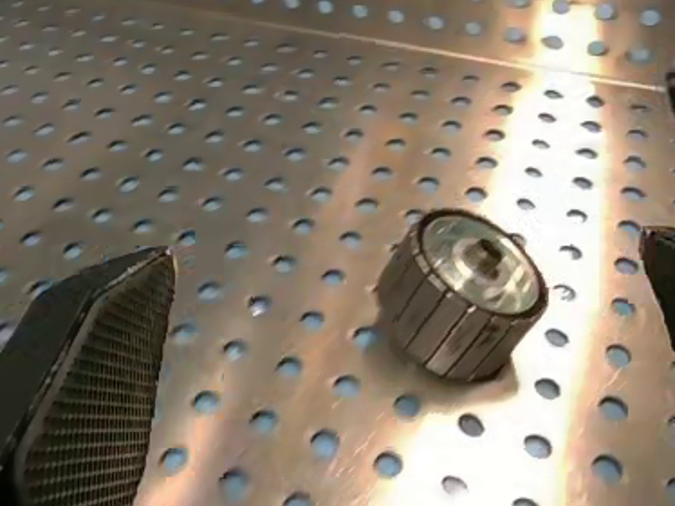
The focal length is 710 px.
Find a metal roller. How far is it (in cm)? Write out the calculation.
Position in the image: (461, 290)
Edge pixels: (412, 357), (504, 232)
Apparent span = sqrt((504 - 412)**2 + (357 - 232)**2) = 155 px
Actual span ~ 4.1 cm
Depth = focal length * actual span / apparent span = 710 * 4.1 / 155 = 18.8 cm
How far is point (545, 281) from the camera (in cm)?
20.3
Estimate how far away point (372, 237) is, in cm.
21.9
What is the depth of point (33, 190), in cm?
23.6
